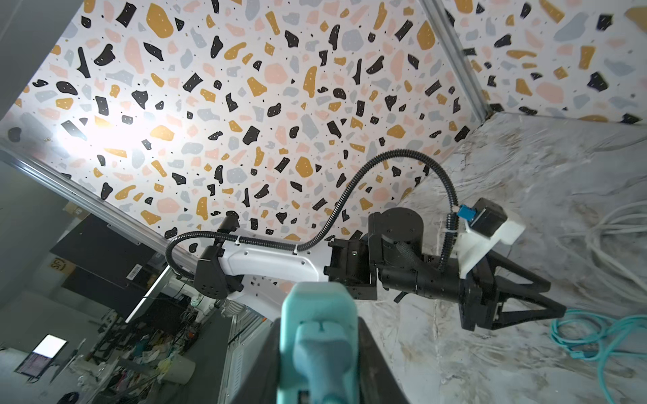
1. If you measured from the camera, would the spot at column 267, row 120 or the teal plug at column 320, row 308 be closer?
the teal plug at column 320, row 308
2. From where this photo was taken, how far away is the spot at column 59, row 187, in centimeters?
61.3 cm
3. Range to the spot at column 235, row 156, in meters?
0.696 m
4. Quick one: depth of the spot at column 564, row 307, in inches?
10.1 in
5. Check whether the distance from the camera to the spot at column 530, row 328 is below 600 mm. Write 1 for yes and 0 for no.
1
